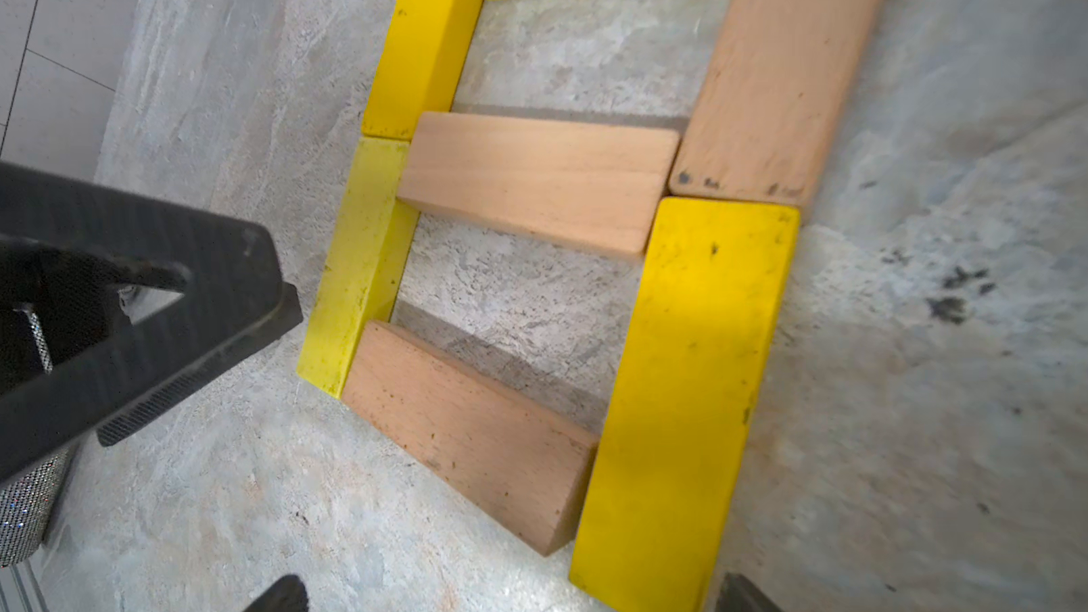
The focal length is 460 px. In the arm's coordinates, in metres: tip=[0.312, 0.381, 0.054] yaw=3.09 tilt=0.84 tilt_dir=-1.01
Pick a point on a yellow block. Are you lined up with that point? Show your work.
Yellow block: at (721, 249)
Where the gripper would land if lowered straight down: (562, 563)
Error right in the picture ≈ 0.042 m
Error up in the picture ≈ 0.069 m
Picture right, in the arm's axes = (cos(yaw), sin(yaw)) = (cos(3.09), sin(3.09)) = (-0.999, 0.052)
Picture up, in the arm's axes = (-sin(yaw), cos(yaw)) = (-0.052, -0.999)
Move = error right · picture right + error up · picture up = 0.042 · (-0.999, 0.052) + 0.069 · (-0.052, -0.999) = (-0.046, -0.067) m
Goal = tip + move = (0.312, 0.381) + (-0.046, -0.067) = (0.266, 0.314) m
Length of the move = √((-0.046)² + (-0.067)²) = 0.081 m
Lined up (within 0.02 m)? 0.081 ≥ 0.02, so no
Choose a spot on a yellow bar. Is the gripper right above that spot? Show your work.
Yellow bar: at (437, 10)
Where the gripper would land if lowered straight down: (562, 563)
Error right in the picture ≈ -0.041 m
Error up in the picture ≈ 0.166 m
Picture right, in the arm's axes = (cos(yaw), sin(yaw)) = (cos(3.09), sin(3.09)) = (-0.999, 0.052)
Picture up, in the arm's axes = (-sin(yaw), cos(yaw)) = (-0.052, -0.999)
Move = error right · picture right + error up · picture up = -0.041 · (-0.999, 0.052) + 0.166 · (-0.052, -0.999) = (0.032, -0.168) m
Goal = tip + move = (0.312, 0.381) + (0.032, -0.168) = (0.344, 0.213) m
Length of the move = √(0.032² + (-0.168)²) = 0.171 m
Lined up (within 0.02 m)? 0.171 ≥ 0.02, so no
